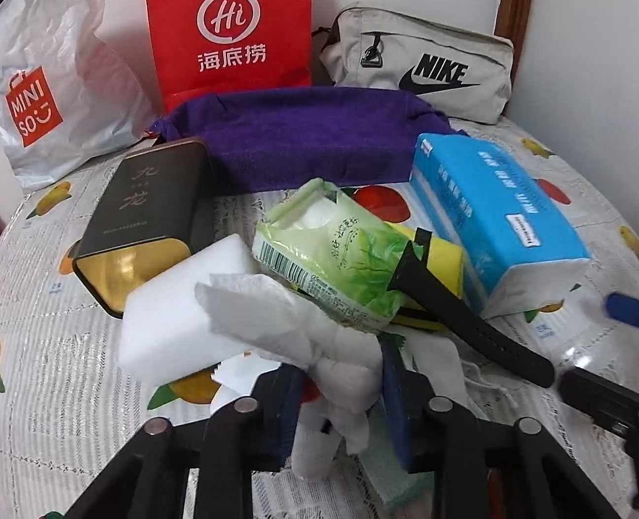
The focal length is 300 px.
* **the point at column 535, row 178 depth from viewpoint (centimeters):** 31.3
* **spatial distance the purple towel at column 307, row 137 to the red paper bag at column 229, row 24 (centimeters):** 20.8
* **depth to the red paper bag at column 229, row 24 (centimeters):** 30.1
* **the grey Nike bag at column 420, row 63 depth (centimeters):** 37.1
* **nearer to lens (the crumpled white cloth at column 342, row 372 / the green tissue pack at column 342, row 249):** crumpled white cloth
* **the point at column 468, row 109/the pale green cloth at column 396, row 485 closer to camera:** pale green cloth at column 396, row 485
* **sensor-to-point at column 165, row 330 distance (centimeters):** 11.8
